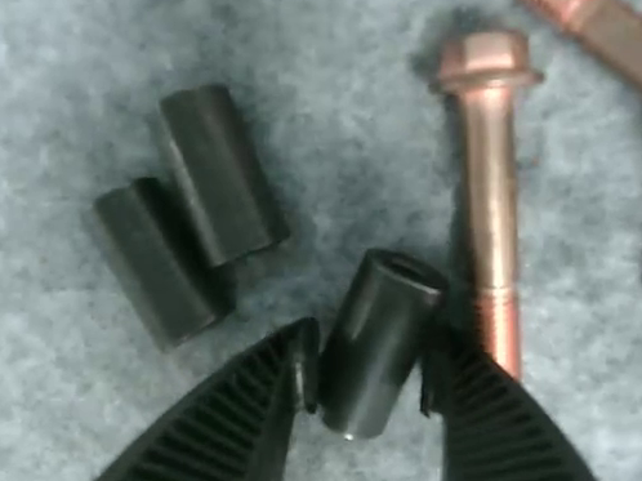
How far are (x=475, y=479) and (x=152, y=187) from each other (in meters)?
0.083

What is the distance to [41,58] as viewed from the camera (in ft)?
0.445

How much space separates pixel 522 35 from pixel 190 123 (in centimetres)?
6.3

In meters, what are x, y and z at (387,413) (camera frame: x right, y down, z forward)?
(0.013, 0.034, 0.114)

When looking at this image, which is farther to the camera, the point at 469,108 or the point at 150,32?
the point at 150,32

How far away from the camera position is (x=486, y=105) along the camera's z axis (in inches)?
3.91

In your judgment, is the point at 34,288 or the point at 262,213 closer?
the point at 262,213

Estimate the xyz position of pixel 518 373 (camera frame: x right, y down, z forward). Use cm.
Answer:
(3.9, 2.6, 11.2)

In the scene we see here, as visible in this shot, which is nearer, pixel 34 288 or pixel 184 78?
pixel 184 78

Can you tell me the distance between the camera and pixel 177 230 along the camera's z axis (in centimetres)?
12.3

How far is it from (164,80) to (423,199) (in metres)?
0.061

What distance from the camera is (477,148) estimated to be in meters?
0.102

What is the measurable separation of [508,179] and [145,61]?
8.1 cm

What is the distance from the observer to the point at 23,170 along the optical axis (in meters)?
0.142

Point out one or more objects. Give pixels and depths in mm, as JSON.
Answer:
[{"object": "black sleeve", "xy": [384, 312], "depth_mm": 107}, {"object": "copper bolt", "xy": [491, 178], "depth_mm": 103}]

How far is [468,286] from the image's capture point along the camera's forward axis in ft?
0.374

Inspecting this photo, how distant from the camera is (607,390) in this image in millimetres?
110

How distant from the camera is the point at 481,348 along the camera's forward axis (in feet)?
0.363
